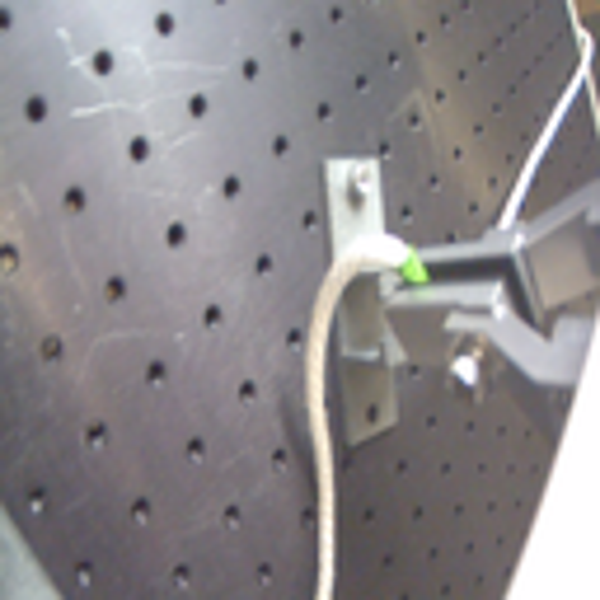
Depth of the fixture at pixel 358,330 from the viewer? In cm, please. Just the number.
20.0
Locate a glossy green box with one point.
Not visible
